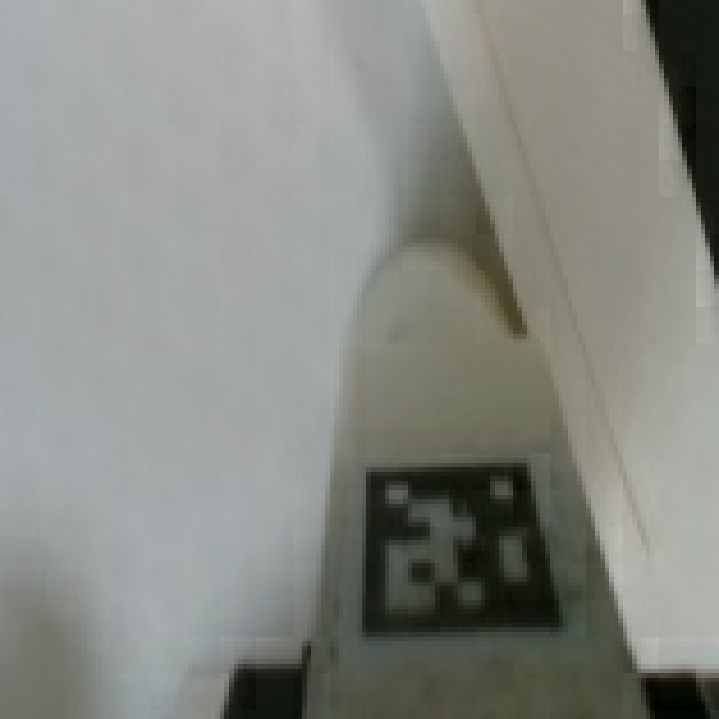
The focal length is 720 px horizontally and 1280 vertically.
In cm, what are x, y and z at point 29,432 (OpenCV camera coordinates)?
(-6.3, 0.8, 14.4)

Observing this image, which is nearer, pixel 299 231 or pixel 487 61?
pixel 487 61

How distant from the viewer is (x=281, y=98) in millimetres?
130

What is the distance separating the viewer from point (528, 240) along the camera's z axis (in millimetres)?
108

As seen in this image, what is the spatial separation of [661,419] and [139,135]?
0.308 ft

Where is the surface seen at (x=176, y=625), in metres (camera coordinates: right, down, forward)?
(-0.037, 0.030, 0.151)

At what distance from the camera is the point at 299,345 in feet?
0.457

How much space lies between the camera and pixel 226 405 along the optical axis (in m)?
0.142

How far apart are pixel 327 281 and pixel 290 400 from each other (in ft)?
0.050

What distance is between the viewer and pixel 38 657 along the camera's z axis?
153 millimetres

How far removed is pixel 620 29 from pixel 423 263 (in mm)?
40

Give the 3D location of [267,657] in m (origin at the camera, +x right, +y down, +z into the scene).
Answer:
(-0.019, 0.035, 0.152)

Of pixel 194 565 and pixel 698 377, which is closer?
pixel 698 377

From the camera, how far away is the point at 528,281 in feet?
0.358

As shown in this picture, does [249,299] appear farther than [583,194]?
Yes

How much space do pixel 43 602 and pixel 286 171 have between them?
0.070 meters

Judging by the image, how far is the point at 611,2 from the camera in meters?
0.101

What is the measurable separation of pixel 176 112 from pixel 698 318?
3.57 inches

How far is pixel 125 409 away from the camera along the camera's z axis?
0.468ft

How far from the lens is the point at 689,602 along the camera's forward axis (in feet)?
0.390
